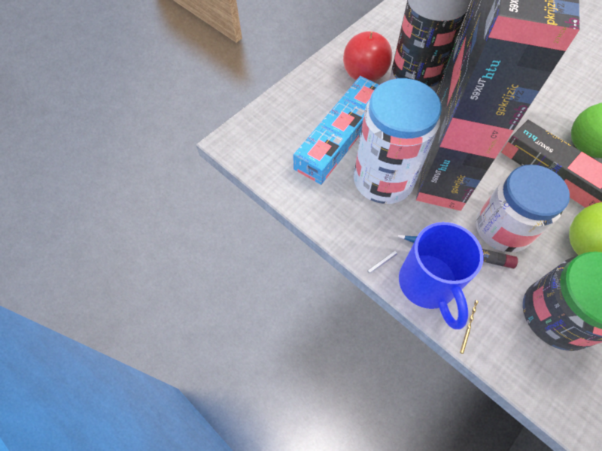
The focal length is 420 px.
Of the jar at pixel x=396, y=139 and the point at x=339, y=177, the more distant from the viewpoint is the point at x=339, y=177.
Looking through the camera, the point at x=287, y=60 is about 1.965 m away.
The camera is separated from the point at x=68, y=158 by 1.714 m.
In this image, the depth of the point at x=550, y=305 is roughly 0.440 m.
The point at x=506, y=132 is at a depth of 0.425 m.
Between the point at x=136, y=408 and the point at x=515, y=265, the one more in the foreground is the point at x=515, y=265.
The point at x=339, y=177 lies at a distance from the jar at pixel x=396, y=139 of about 0.147 m.
